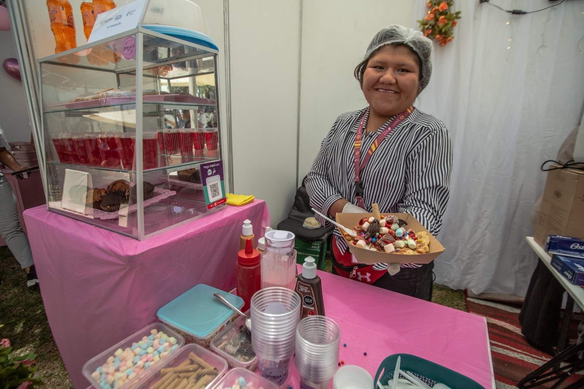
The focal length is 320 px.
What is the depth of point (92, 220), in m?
0.79
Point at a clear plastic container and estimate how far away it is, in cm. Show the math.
Pixel: (200, 314)
Opposite edges: (159, 319), (242, 305)
Size in the image = sqrt((242 - 159)^2 + (319 - 305)^2) = 84 px
Actual size: about 18.6 cm
Depth = focal length * actual size / size in the image = 320 * 18.6 / 84 = 70.9 cm
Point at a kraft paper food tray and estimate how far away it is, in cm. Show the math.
Pixel: (384, 255)
Opposite edges: (338, 229), (444, 251)
Size in the image = sqrt((444 - 338)^2 + (251 - 229)^2) = 108 px
Actual size: about 23.6 cm
Depth = focal length * actual size / size in the image = 320 * 23.6 / 108 = 69.9 cm
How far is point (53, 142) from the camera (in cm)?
85.5
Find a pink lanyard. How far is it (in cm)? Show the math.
Pixel: (371, 149)
Opposite edges: (357, 204), (410, 106)
Size in the image = sqrt((410 - 357)^2 + (204 - 106)^2) = 111 px
Actual size: about 33.7 cm
Depth = focal length * actual size / size in the image = 320 * 33.7 / 111 = 97.2 cm
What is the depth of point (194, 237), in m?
0.79
